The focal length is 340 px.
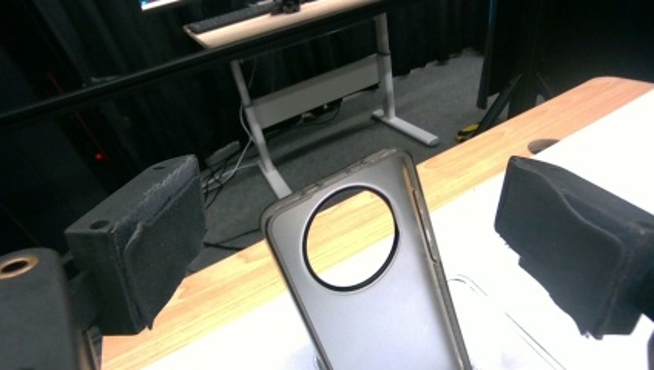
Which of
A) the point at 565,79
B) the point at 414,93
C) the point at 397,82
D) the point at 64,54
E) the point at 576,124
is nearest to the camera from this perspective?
the point at 576,124

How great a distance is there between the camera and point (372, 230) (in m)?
0.359

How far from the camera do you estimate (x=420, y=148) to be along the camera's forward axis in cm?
165.0

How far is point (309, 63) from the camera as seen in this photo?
1971 millimetres

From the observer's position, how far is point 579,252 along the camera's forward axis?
72 mm

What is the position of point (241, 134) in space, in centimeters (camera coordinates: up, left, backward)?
(30.8, 51.7, -203.8)

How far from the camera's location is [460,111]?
1.863 m

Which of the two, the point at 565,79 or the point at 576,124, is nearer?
the point at 576,124

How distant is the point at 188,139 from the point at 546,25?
177.2cm

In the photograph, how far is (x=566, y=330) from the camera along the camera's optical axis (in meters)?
0.230

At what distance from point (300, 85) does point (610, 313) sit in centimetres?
170.8

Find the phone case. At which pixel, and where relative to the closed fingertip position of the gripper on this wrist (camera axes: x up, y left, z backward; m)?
(370, 284), offset (-0.048, -0.012, -0.056)

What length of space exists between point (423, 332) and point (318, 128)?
1919mm

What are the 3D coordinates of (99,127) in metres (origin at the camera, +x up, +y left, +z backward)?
(0.192, 0.746, -1.093)

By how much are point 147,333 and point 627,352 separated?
37.5cm

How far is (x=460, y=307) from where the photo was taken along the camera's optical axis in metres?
0.259

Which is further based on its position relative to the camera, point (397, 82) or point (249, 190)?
point (397, 82)

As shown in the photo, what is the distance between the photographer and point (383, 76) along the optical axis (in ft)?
5.770
